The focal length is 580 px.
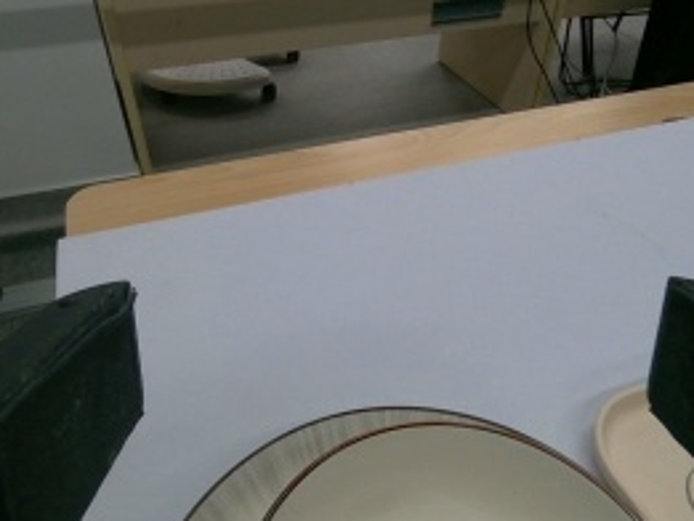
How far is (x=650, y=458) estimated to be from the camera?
0.833 feet

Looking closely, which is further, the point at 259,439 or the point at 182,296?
the point at 182,296

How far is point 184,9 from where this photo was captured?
1.255 meters

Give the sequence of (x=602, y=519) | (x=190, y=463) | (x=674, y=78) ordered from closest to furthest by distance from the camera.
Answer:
(x=602, y=519) < (x=190, y=463) < (x=674, y=78)

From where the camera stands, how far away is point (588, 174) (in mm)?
441

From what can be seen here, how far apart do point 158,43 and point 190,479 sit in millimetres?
1233

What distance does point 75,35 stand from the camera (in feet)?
3.871

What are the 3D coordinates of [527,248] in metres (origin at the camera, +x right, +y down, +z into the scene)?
(0.115, -0.007, 0.370)

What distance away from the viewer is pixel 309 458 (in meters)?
0.228

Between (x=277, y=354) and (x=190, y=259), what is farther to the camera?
(x=190, y=259)

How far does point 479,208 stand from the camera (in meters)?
0.404

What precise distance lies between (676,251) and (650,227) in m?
0.026

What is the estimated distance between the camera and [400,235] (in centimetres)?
37.8

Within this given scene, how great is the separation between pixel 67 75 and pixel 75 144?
161 millimetres

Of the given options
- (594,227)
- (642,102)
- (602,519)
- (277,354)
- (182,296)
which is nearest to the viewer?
(602,519)

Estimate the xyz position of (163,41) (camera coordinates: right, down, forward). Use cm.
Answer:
(-40.8, -48.7, 127.7)

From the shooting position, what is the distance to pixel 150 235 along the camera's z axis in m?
0.375

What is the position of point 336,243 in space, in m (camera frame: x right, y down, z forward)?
(-0.007, -0.011, 0.372)

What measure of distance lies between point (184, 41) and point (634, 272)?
1194mm

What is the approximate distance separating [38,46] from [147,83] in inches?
23.06

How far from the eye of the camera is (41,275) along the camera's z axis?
4.048 feet

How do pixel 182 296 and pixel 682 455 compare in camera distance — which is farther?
pixel 182 296

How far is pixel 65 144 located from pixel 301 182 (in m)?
1.058
